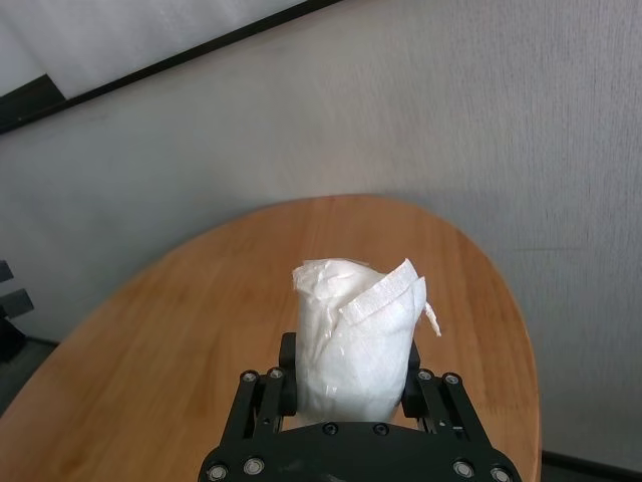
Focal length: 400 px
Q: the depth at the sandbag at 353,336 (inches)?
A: 5.2 in
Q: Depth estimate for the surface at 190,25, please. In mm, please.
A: 467 mm
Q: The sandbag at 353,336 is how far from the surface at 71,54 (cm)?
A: 65.4 cm
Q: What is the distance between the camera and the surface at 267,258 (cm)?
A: 52.7 cm
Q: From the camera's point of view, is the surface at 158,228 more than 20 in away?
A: yes
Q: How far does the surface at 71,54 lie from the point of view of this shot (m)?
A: 0.571 m
